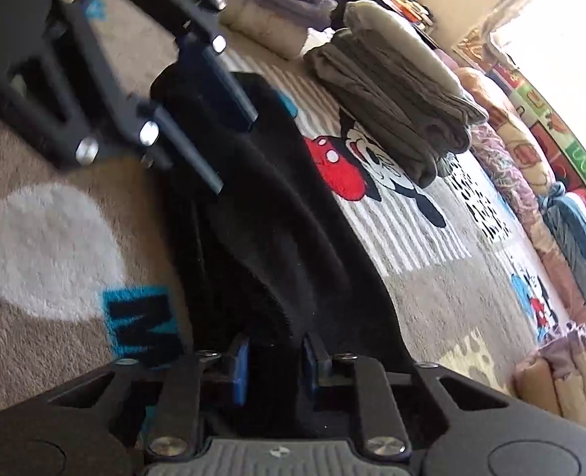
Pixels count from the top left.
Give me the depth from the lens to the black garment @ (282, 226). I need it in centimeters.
Approx. 18.5 centimeters
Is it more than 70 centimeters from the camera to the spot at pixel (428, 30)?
Yes
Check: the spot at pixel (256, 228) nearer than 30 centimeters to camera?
Yes
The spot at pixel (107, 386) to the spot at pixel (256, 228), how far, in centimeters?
Approx. 11.2 centimeters
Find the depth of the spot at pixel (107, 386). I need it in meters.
Approx. 0.069 meters
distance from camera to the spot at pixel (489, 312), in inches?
Approx. 15.2 inches
